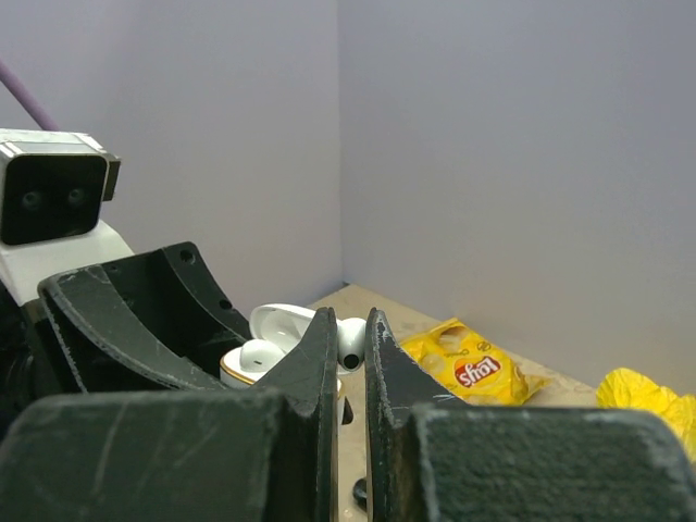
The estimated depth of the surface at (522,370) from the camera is 76.3 centimeters.
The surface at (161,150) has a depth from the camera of 68.4 centimeters.
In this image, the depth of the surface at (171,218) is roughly 72.7 centimeters.
